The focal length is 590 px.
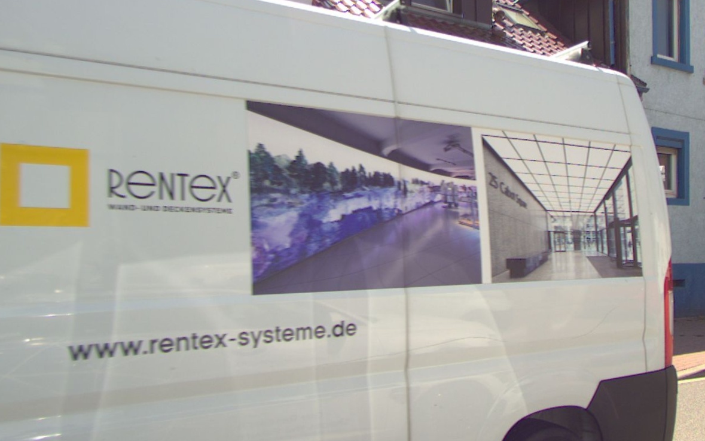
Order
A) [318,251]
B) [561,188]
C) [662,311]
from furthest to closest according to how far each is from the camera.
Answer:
[662,311] → [561,188] → [318,251]

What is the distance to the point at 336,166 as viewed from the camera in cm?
227

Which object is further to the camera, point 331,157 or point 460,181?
point 460,181

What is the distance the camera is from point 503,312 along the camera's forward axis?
8.33ft

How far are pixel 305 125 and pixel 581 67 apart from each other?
1.64 m

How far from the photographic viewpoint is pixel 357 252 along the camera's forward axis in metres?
2.25

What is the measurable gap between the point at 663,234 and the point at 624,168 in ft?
1.42

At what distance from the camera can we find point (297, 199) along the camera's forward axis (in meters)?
2.16

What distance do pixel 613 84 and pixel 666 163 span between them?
1.70 ft

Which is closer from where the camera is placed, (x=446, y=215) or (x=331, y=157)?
(x=331, y=157)

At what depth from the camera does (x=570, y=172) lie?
283 cm

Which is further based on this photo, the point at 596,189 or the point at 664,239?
the point at 664,239

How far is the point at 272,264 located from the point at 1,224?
81cm

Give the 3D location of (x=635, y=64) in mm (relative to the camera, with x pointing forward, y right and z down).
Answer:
(3317, 1630, -867)

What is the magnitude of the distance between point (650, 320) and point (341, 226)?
73.3 inches

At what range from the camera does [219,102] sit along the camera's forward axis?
2094 millimetres

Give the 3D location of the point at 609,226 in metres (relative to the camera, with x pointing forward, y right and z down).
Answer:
(2.90, 1.30, 0.03)

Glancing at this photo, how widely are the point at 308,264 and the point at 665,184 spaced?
2151 mm

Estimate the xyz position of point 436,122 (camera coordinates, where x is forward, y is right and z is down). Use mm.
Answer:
(2501, 361, -398)

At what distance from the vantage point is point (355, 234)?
227 cm

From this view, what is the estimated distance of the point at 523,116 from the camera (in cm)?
273

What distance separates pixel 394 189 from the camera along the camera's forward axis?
2346mm

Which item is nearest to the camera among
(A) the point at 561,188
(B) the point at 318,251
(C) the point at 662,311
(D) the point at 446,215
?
(B) the point at 318,251
